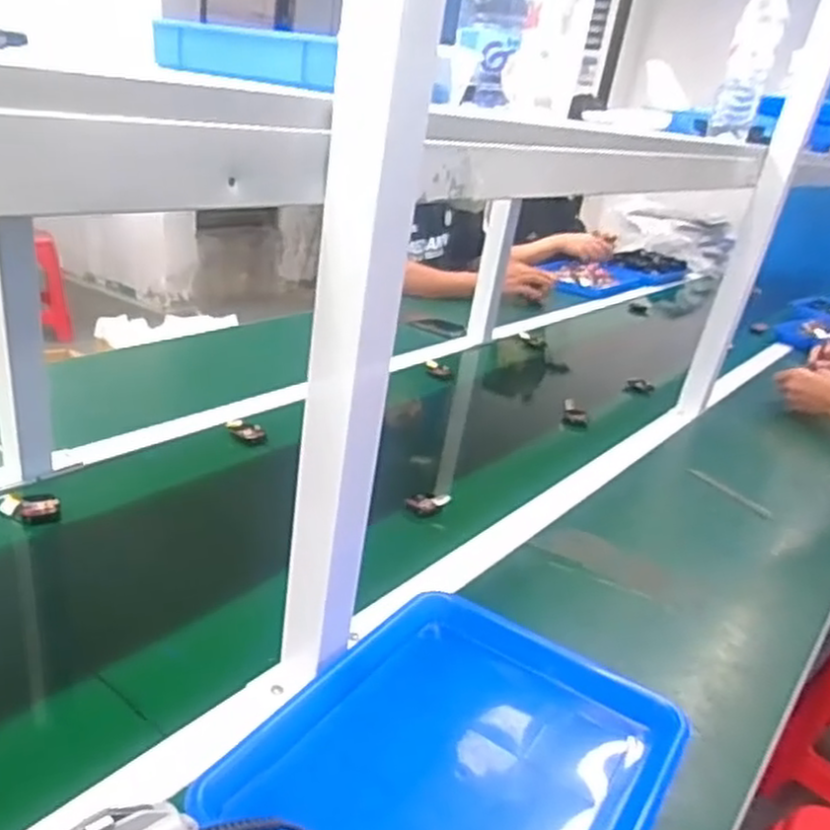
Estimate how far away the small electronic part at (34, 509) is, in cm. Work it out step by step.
Opposite edges: (0, 508), (61, 510)
Real size ≈ 6.6 cm
Size in pixels = √((61 - 0)² + (510 - 508)²) = 61 px
Focal length ≈ 750 px
Distance from the camera = focal length × real size / size in pixels = 750 × 6.6 / 61 = 81.1 cm
